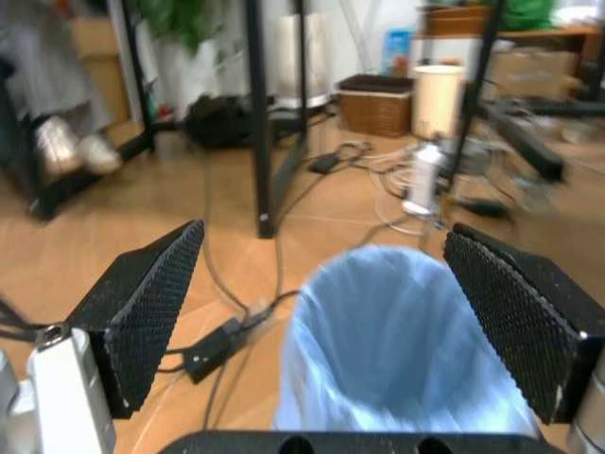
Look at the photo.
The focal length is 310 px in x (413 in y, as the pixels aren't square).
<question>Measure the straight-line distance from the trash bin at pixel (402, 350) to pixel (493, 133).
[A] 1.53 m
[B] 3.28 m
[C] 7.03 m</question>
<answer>A</answer>
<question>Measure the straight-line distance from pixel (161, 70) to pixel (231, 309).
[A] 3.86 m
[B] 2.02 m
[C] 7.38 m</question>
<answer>B</answer>
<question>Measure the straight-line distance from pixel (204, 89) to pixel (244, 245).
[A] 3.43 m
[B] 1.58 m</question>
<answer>B</answer>
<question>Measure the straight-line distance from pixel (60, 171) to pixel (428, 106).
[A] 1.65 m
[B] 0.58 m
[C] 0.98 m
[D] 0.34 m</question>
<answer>A</answer>
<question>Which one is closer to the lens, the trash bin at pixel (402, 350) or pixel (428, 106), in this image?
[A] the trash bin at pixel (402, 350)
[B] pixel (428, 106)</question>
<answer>A</answer>
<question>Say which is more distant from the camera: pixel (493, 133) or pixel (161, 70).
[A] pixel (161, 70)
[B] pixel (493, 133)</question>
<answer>A</answer>
